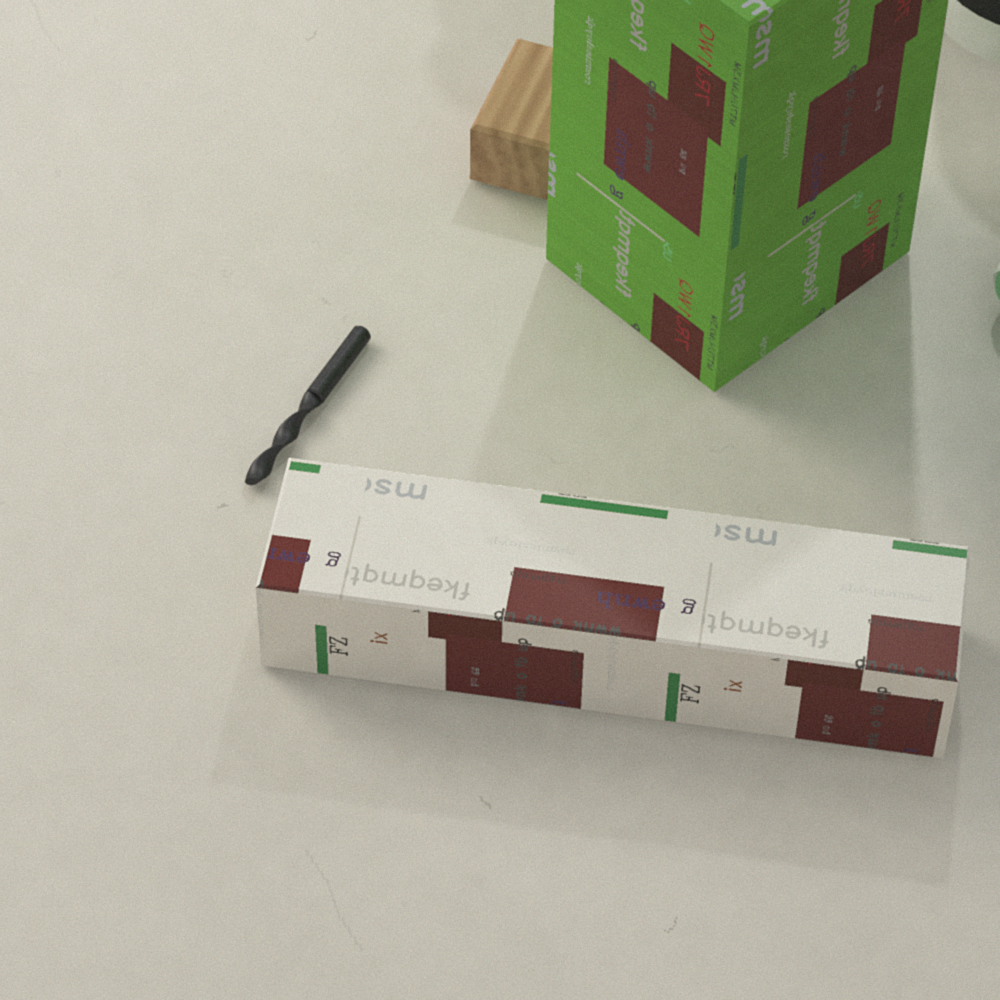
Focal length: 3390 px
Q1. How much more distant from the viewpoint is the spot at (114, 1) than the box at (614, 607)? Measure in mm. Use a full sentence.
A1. From the camera, the spot at (114, 1) is more distant than the box at (614, 607) by 182mm.

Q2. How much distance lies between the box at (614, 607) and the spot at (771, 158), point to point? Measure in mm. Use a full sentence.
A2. Between the box at (614, 607) and the spot at (771, 158), the distance is 124mm.

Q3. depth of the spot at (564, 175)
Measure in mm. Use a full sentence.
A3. The estimated depth of the spot at (564, 175) from the camera is 912mm.

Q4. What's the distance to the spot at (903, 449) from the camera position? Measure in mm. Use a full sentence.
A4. The z-distance from the camera to the spot at (903, 449) is 903mm.

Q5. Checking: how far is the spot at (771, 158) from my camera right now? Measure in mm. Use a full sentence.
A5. The camera is separated from the spot at (771, 158) by 857mm.

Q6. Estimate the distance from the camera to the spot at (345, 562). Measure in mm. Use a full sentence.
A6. The spot at (345, 562) is at a depth of 834mm.

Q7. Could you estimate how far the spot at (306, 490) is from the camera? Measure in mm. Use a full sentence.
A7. From the viewpoint of this photo, the spot at (306, 490) is 848mm away.

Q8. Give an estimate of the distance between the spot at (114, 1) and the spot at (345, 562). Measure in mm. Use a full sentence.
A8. The 3D distance between the spot at (114, 1) and the spot at (345, 562) comes to 251mm.

